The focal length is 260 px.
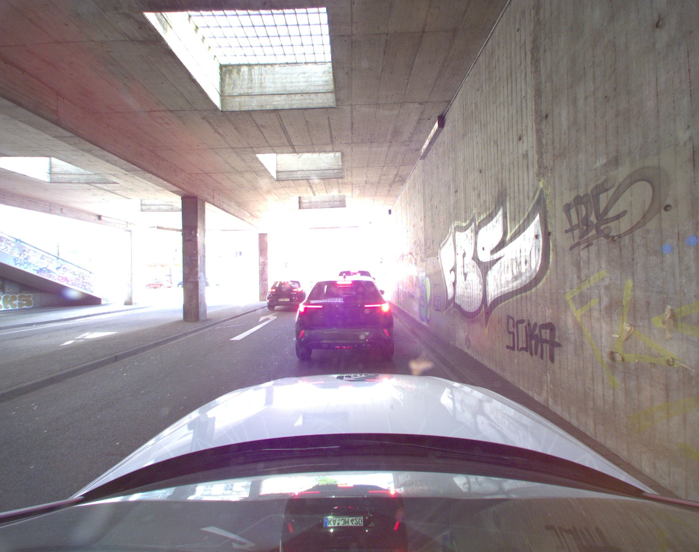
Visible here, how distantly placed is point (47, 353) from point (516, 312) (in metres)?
8.10

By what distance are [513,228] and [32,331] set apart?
13453 mm

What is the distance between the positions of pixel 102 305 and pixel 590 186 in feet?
70.2

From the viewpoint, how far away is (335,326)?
4343 mm

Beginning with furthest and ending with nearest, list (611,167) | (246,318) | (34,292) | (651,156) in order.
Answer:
(34,292)
(246,318)
(611,167)
(651,156)

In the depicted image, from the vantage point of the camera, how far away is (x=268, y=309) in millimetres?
12394

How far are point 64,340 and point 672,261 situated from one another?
10710 mm

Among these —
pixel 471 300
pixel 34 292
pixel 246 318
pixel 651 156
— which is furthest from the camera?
pixel 34 292

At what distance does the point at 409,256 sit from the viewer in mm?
9466

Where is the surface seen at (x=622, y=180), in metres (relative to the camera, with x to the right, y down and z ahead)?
(2.03, -0.71, 1.98)

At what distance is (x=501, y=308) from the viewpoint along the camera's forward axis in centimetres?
362

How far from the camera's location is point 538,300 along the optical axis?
2906 millimetres

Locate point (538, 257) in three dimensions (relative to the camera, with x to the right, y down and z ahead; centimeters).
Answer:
(202, -18, 286)

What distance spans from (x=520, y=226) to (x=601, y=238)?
41.6 inches

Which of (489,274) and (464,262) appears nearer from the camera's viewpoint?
(489,274)

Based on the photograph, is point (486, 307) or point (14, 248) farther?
point (14, 248)

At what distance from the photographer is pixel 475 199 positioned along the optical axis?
4339 millimetres

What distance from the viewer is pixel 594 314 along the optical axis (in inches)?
87.8

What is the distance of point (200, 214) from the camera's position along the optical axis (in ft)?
28.6

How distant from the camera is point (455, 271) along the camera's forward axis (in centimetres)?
521

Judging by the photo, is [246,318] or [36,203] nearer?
[246,318]

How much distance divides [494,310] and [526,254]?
106 centimetres

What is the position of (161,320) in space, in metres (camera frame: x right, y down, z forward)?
(-6.99, 1.65, 9.46)
